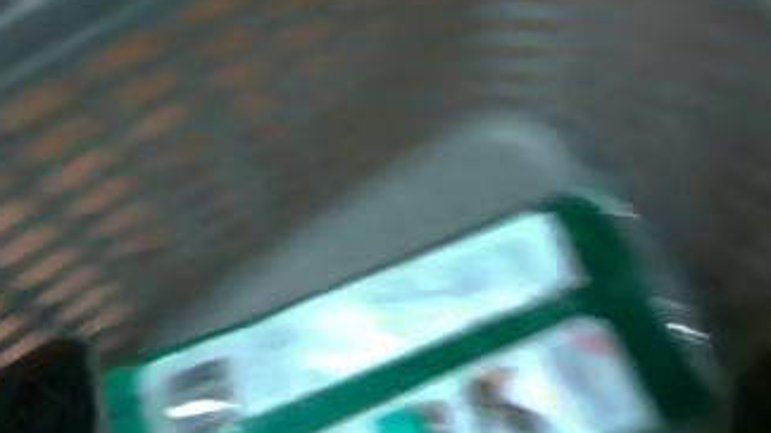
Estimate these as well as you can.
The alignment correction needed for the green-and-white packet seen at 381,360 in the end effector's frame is 15 mm to the left and 228 mm down.
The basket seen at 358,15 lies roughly 258 mm from the fingertips.
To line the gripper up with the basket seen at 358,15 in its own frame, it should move 23 mm to the left and 40 mm down.
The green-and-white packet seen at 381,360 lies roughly 331 mm from the fingertips.
